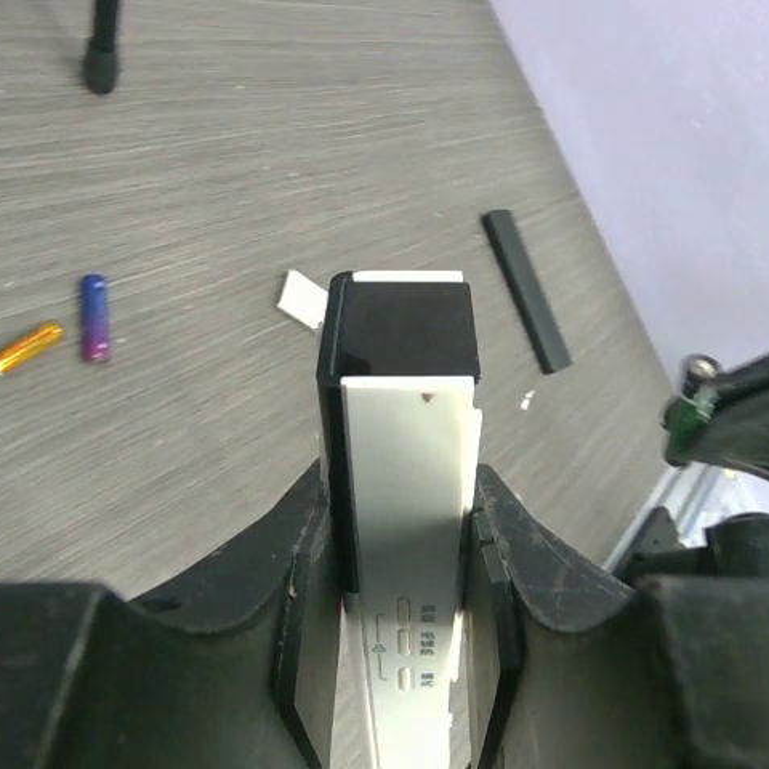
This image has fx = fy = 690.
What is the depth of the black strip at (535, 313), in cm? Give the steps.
Actual size ≈ 15.1 cm
Opposite edges: (494, 211), (559, 370)
Size in the image = √((559 − 494)² + (370 − 211)²) = 172 px
Distance = focal length × actual size ÷ size in the image = 690 × 15.1 ÷ 172 = 60.6 cm
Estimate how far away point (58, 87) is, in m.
0.354
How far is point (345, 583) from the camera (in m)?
0.125
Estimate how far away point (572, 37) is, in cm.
74.5
